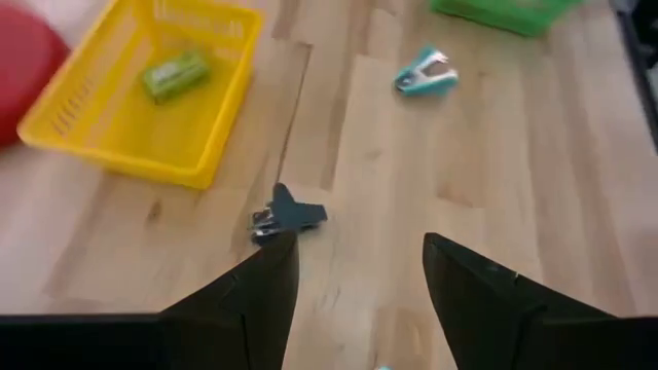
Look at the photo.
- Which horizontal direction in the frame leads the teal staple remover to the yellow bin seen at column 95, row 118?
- Left.
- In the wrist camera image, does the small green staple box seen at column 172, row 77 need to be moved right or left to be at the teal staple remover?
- Right.
